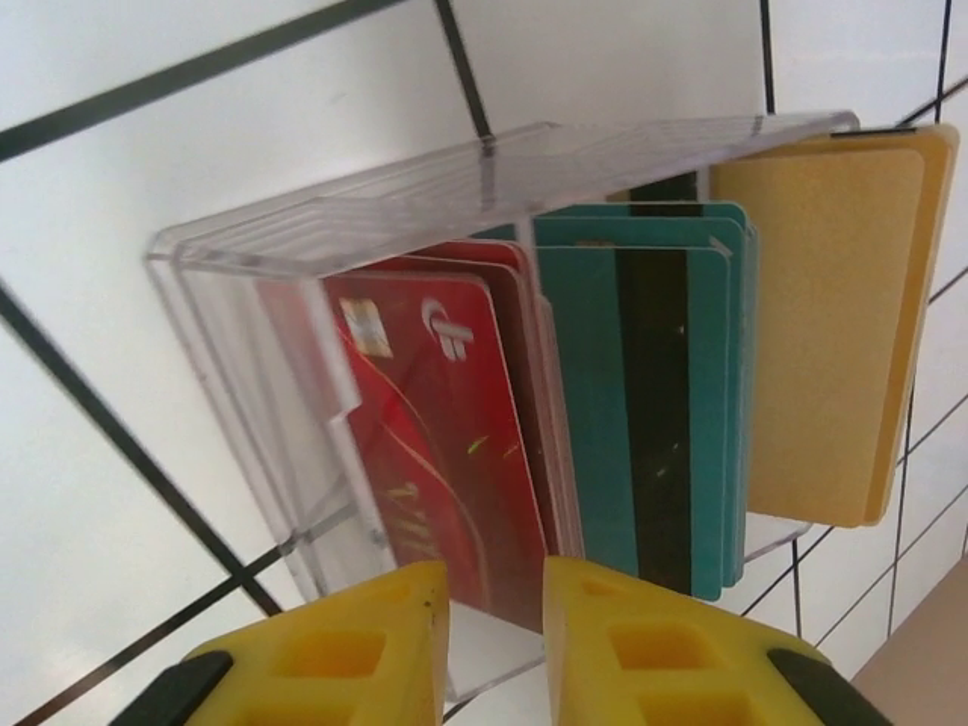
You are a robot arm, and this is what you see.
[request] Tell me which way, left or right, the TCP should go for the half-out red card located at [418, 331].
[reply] Left
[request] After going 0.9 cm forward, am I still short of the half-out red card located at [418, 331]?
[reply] Yes
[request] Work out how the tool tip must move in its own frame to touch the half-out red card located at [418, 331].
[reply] Left 1.3 cm, then up 3.5 cm, then forward 2.0 cm
